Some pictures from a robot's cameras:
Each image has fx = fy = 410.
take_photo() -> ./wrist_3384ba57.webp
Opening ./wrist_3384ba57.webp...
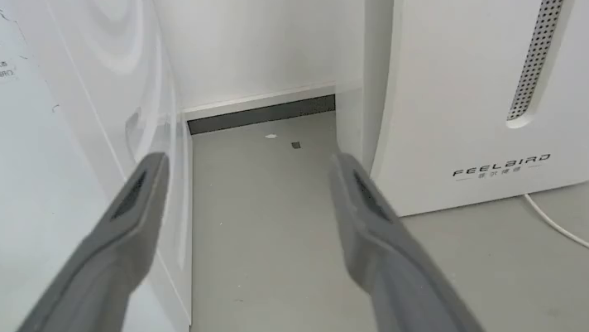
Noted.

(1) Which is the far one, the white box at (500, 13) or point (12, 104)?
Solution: The white box at (500, 13).
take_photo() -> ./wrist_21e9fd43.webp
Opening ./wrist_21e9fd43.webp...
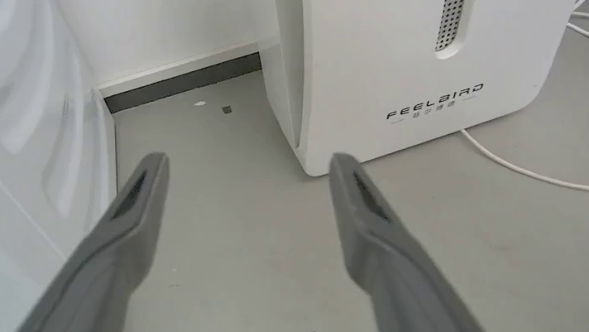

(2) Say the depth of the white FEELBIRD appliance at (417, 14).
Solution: 453 mm.
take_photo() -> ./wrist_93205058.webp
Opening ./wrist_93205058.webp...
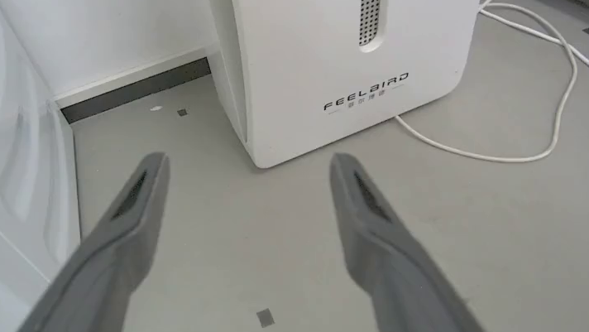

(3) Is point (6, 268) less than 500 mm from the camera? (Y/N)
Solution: Y.
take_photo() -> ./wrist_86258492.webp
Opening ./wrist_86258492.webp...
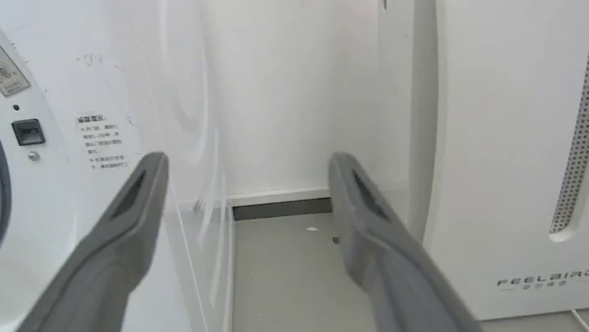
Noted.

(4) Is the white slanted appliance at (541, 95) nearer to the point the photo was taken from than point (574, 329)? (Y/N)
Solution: Y.
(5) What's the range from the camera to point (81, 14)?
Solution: 256 mm.
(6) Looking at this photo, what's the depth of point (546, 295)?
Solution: 670 mm.
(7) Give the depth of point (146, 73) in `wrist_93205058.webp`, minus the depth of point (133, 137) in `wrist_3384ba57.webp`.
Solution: 386 mm.
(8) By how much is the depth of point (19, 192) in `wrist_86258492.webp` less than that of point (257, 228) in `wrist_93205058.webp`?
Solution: 264 mm.
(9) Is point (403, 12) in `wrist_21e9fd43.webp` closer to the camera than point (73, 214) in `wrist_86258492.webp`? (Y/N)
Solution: N.
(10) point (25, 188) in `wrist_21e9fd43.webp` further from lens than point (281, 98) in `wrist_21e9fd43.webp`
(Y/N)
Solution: N.
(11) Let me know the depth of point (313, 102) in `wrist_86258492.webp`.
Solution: 875 mm.
